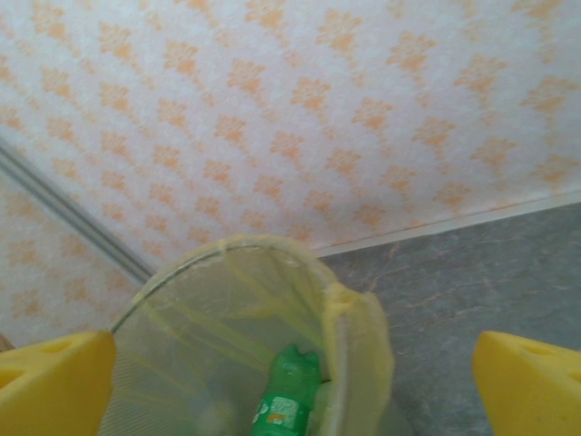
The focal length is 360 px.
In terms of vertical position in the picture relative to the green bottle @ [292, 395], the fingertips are further up.
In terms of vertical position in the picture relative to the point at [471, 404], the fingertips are further up.
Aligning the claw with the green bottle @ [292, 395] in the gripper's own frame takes 0.2 cm left and 26.7 cm down.
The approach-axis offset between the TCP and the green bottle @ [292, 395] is 18.7 cm.
